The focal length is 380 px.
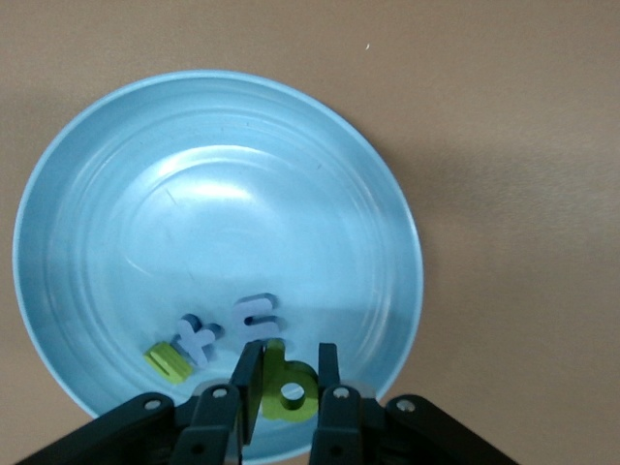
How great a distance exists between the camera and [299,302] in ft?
0.67

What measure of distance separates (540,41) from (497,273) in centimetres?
11.7

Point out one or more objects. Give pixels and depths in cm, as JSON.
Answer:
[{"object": "green lowercase letter", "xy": [287, 389], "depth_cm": 16.6}]

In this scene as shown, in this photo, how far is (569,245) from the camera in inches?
7.82

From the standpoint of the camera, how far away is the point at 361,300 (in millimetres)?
200

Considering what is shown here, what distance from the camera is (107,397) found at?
20.3 centimetres

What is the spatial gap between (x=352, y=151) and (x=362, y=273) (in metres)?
0.06

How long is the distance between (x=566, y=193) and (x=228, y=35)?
0.19 m

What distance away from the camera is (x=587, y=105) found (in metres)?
0.18

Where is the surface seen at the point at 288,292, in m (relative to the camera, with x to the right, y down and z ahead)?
(-0.013, 0.030, 0.204)

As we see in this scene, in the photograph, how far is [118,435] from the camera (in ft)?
0.32

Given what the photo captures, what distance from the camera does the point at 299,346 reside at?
0.687 feet

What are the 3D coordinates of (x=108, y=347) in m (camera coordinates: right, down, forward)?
(-0.114, 0.062, 0.209)

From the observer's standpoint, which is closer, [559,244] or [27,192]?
[27,192]

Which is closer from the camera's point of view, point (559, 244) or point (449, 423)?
point (449, 423)

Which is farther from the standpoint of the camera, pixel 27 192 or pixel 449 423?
pixel 27 192

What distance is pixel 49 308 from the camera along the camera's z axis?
0.19 metres

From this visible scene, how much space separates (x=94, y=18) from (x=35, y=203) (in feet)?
0.31
